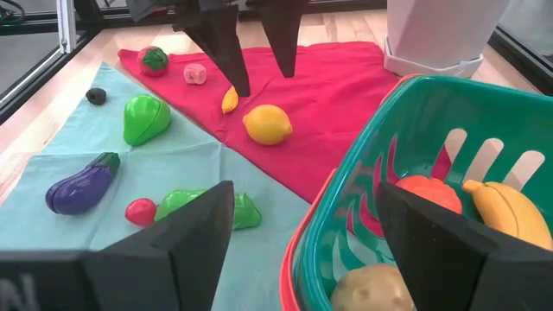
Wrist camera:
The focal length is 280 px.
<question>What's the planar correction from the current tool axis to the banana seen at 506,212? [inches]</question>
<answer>6.1 to the right, 2.1 down</answer>
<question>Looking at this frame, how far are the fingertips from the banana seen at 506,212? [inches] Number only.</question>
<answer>7.2</answer>
